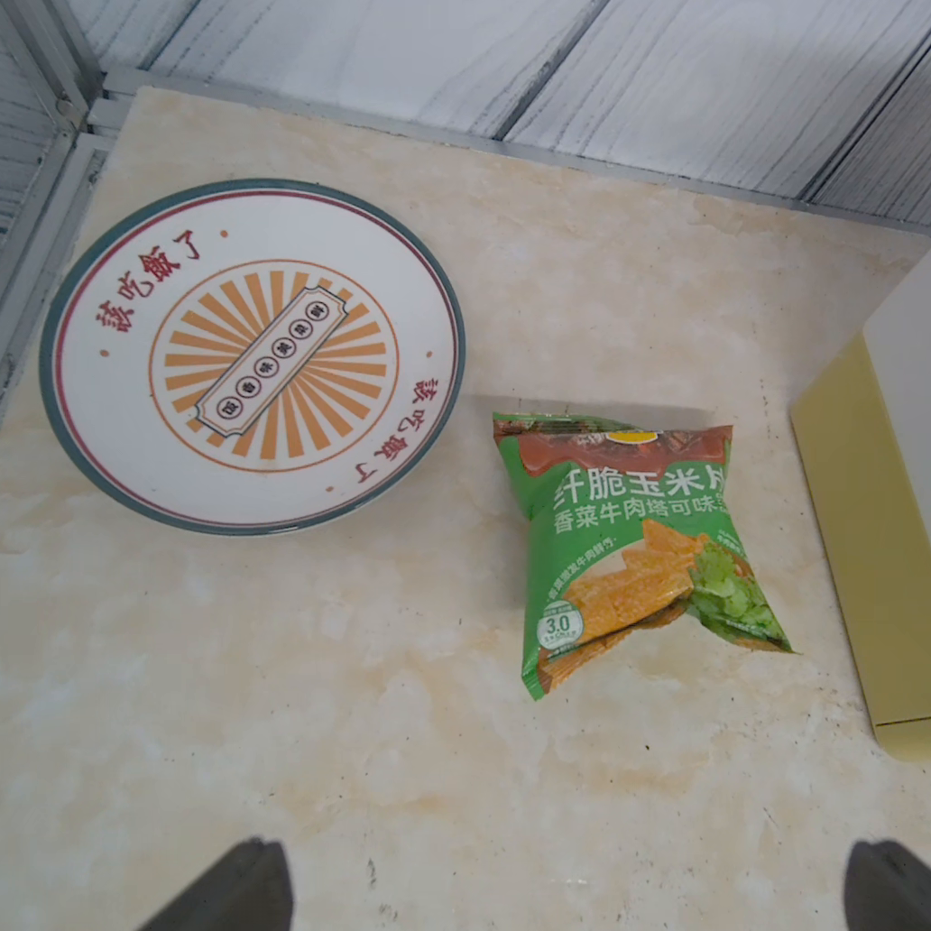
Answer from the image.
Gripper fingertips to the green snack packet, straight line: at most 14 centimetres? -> no
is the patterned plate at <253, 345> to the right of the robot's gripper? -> no
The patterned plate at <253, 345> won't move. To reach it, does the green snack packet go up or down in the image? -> up
